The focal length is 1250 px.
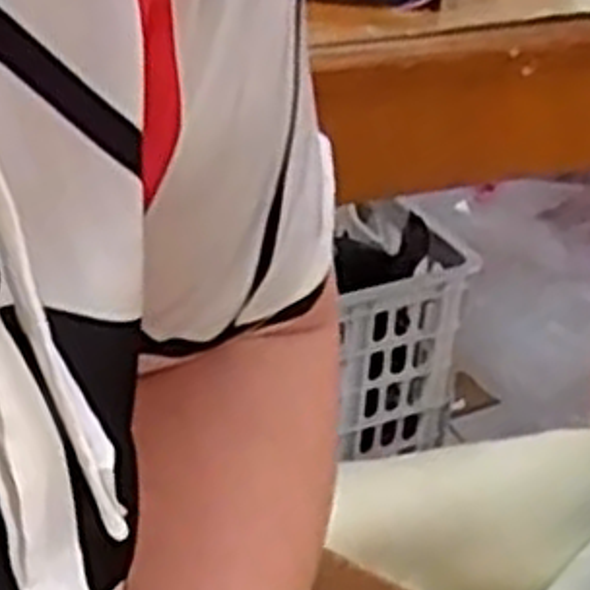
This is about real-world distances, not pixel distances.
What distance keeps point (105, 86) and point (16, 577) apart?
95 millimetres

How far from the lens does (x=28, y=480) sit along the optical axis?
0.754 ft

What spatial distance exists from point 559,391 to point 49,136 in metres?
1.179

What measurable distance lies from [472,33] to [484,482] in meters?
0.433

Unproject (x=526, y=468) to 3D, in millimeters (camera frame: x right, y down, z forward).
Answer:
(204, 153, 1094)

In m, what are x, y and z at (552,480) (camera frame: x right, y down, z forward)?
(0.226, 0.163, 1.091)

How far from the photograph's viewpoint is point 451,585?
1072 mm

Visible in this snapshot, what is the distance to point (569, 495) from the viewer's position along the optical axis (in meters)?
1.089

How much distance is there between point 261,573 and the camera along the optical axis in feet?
1.187

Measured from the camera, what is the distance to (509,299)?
4.743ft

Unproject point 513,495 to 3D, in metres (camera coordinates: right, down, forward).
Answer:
(0.192, 0.176, 1.090)

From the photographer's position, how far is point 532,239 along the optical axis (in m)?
1.724

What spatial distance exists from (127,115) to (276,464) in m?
0.170

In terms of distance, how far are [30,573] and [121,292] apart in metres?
0.058

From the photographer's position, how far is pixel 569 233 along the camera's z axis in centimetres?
174.8

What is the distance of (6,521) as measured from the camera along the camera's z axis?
9.12 inches

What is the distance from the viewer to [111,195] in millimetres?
242
